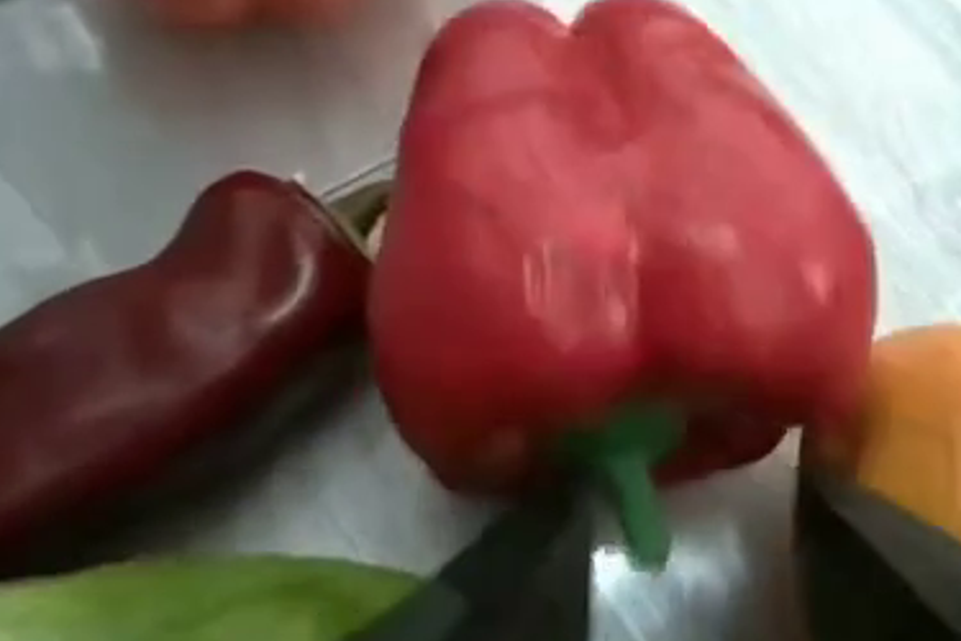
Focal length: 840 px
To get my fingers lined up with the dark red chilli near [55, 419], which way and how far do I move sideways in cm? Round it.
left by 9
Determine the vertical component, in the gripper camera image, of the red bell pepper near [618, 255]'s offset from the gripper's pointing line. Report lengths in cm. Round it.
up by 3
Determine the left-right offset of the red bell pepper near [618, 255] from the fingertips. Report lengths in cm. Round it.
left by 1
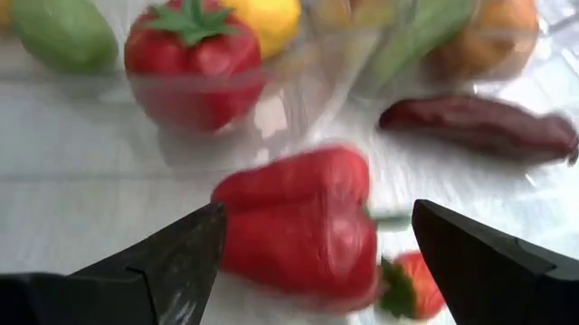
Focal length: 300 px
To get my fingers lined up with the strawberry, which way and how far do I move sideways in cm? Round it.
right by 5
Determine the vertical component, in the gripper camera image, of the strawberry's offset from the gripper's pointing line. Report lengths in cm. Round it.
down by 5
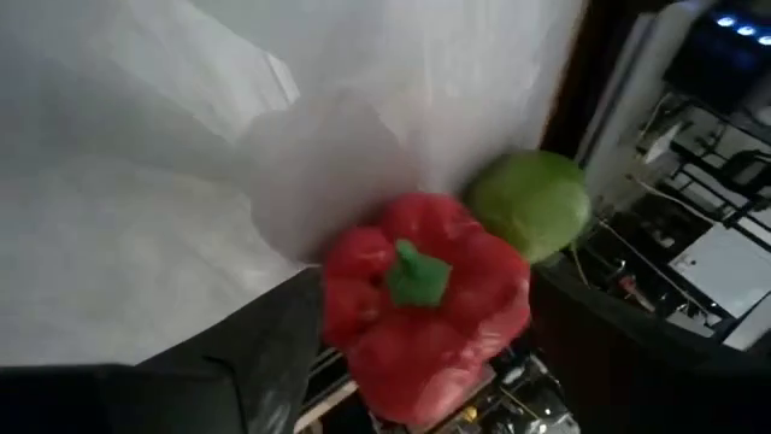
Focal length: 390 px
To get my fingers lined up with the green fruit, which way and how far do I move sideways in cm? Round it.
right by 5
